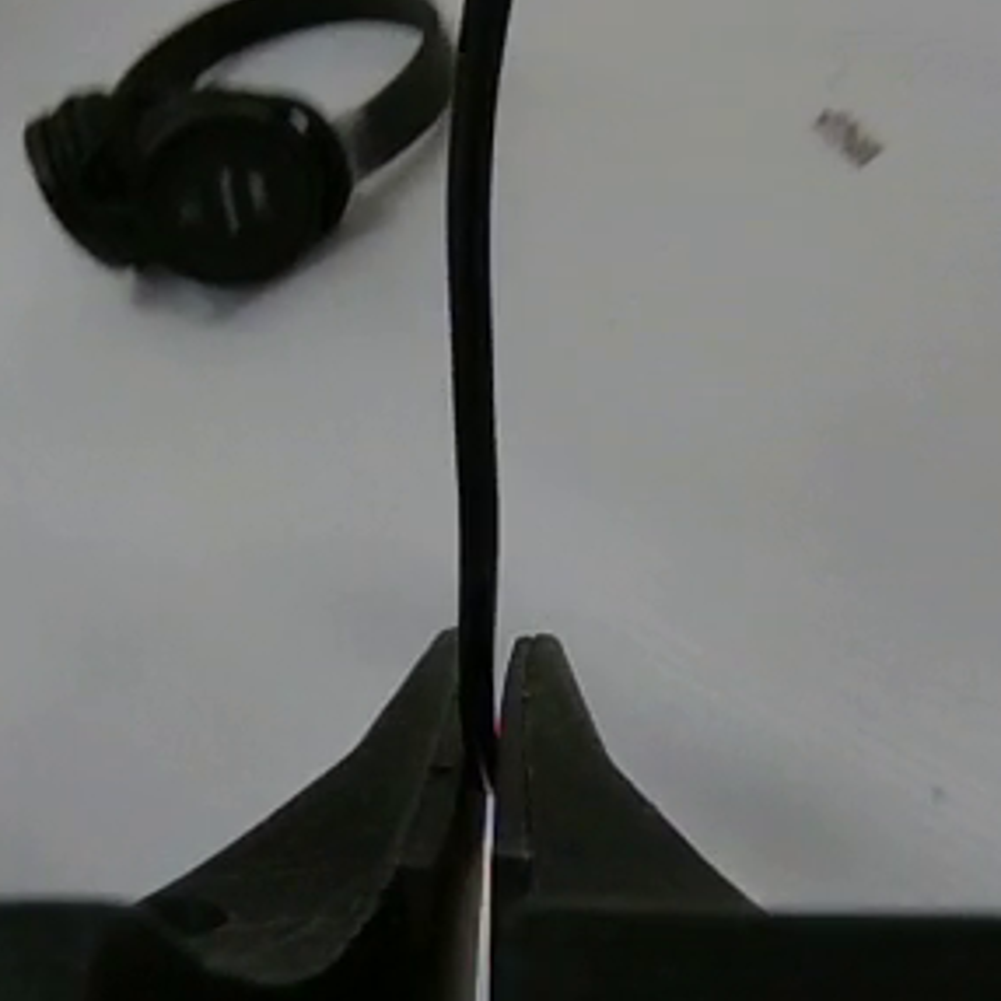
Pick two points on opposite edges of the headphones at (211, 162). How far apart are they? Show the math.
Physical size ~ 16.1 cm
Endpoints: (83, 245), (439, 16)
Size in pixels = sqrt((439 - 83)**2 + (245 - 16)**2) = 423 px
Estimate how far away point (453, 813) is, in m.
0.098
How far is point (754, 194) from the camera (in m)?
0.439
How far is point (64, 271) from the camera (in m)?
0.539
